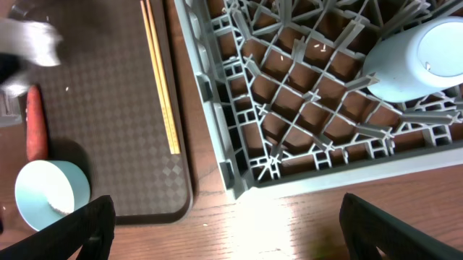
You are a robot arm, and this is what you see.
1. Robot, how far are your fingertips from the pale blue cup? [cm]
43.2 centimeters
